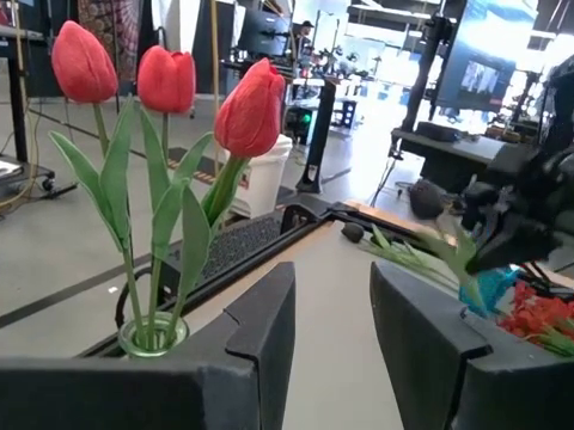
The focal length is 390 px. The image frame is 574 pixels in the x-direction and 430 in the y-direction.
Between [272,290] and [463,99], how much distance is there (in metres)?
1.50

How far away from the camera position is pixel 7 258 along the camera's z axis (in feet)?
6.50

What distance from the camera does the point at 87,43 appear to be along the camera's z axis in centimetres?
24.1

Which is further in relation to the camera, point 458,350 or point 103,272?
point 103,272

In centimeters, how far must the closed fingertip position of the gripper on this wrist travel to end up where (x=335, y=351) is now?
42.7

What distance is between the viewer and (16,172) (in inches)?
99.63

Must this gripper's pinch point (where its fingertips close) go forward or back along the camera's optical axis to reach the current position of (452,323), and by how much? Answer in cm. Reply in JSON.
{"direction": "back", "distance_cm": 4.1}

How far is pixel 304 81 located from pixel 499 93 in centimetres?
343.3

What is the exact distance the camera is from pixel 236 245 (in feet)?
4.20

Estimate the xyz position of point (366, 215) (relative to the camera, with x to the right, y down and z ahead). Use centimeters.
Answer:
(19.1, 0.1, 92.3)

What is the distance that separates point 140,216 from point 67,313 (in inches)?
42.03

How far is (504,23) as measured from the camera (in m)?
1.34

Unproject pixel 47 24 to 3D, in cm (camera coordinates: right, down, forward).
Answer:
(-141.6, -112.9, 232.3)

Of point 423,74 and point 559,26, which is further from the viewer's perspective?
point 559,26

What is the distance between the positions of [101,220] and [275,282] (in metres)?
2.69

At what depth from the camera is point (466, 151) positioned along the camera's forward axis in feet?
4.21

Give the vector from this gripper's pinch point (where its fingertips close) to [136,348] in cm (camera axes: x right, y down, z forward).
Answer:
(-12.2, 7.6, 17.2)

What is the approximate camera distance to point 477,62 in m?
1.32

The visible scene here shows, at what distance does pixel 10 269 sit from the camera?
6.251ft

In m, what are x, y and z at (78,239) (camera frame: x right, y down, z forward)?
(-1.202, 0.142, 2.260)

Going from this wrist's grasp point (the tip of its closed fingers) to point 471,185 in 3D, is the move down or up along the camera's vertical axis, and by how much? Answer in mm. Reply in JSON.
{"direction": "up", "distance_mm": 57}

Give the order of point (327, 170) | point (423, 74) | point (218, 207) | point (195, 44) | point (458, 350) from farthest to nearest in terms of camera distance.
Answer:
1. point (195, 44)
2. point (327, 170)
3. point (423, 74)
4. point (218, 207)
5. point (458, 350)

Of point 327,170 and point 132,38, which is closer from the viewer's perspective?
point 327,170

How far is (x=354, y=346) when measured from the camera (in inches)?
20.30

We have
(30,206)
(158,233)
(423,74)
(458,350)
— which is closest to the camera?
(458,350)

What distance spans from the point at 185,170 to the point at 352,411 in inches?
12.39

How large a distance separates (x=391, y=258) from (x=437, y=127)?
0.79m
